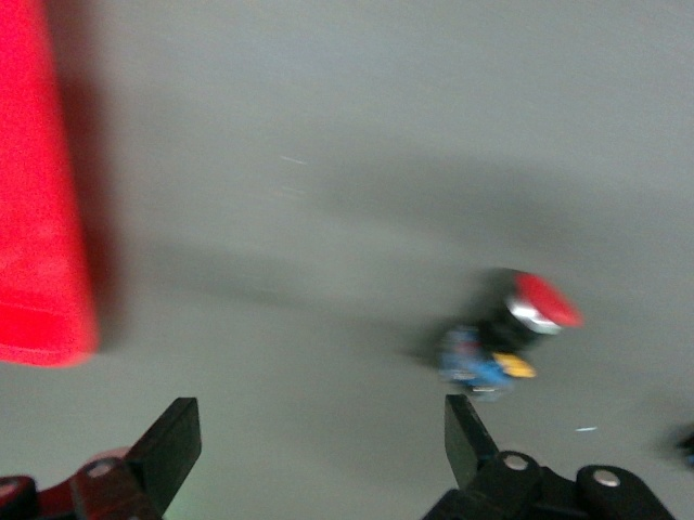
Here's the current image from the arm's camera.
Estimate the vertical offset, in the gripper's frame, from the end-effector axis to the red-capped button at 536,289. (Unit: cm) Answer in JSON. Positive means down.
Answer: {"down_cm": -4.1}
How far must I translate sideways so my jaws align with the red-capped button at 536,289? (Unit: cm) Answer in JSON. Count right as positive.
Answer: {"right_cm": 11.5}
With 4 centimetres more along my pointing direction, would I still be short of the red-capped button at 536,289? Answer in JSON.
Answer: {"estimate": true}
